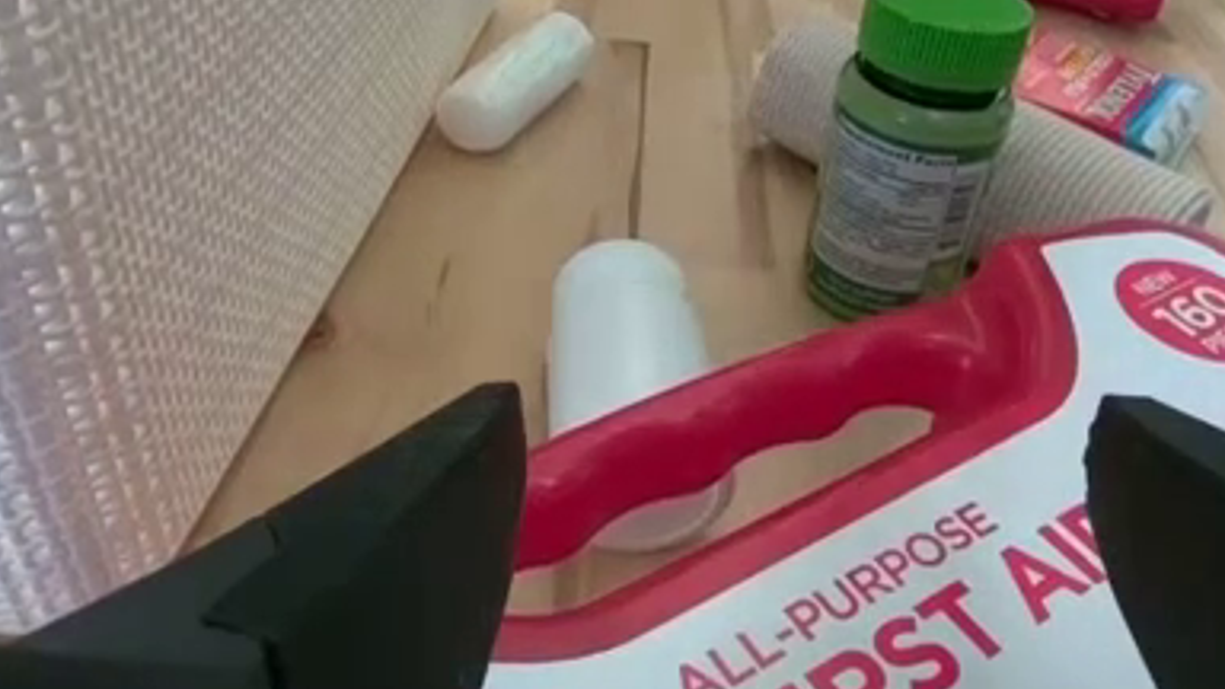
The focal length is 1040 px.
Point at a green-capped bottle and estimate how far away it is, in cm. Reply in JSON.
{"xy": [920, 106], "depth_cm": 32.0}
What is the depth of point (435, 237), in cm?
38.2
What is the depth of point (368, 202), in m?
0.365
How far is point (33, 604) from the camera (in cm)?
21.7
